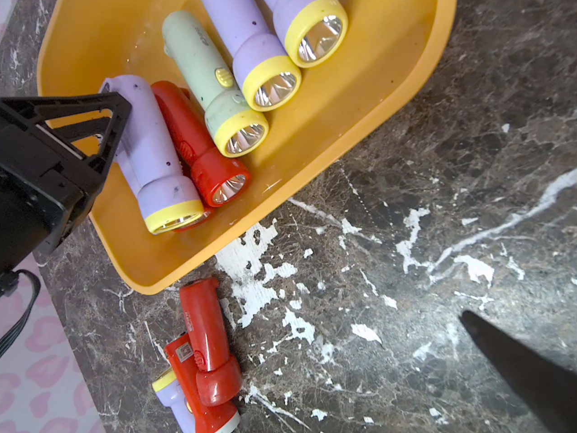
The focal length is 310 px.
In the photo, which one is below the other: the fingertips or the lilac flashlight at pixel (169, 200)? In the photo, the fingertips are below the lilac flashlight at pixel (169, 200).
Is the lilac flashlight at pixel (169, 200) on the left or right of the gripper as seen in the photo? Easy: left.
